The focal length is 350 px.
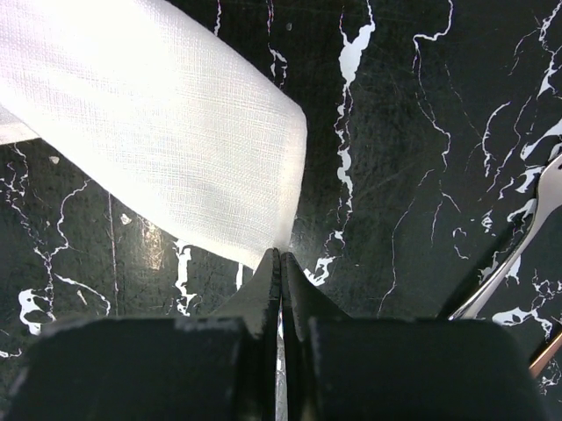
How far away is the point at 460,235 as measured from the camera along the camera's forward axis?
20.5cm

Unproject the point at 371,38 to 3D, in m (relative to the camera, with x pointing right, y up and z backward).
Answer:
(0.043, 0.087, -0.168)

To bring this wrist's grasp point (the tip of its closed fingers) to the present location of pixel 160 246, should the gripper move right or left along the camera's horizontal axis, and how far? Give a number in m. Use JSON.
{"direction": "left", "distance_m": 0.073}

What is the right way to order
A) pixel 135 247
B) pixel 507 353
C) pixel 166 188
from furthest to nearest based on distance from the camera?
pixel 135 247
pixel 166 188
pixel 507 353

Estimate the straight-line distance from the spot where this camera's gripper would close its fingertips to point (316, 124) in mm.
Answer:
77

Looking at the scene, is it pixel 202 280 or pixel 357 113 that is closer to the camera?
pixel 357 113

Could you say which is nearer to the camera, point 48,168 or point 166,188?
point 166,188

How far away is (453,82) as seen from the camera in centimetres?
17.6

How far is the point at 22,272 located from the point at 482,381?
0.844 feet

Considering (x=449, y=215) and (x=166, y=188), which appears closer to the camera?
(x=166, y=188)

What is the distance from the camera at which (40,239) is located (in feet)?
0.67

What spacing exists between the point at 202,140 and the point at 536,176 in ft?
0.61

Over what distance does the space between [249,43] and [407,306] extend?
0.598 feet

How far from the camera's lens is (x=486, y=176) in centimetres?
19.3

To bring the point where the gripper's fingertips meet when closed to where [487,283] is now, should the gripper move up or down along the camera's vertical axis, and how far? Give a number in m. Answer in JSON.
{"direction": "down", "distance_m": 0.024}

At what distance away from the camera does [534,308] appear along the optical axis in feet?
0.73

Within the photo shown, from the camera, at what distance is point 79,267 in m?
0.21

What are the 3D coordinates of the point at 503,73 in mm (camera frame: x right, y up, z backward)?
(112, 72, -174)

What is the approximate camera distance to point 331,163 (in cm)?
19.0

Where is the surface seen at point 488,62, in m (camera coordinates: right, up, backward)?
(0.104, 0.077, -0.173)

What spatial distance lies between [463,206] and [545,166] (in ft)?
0.16

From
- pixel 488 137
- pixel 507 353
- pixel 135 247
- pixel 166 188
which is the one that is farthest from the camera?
pixel 135 247

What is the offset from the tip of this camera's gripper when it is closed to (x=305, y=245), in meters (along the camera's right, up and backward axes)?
(0.014, 0.001, -0.057)

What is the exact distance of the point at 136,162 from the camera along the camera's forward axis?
163mm

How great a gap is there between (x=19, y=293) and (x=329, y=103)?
0.735 ft

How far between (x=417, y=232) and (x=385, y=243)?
0.02 m

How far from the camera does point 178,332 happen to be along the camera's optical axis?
3.4cm
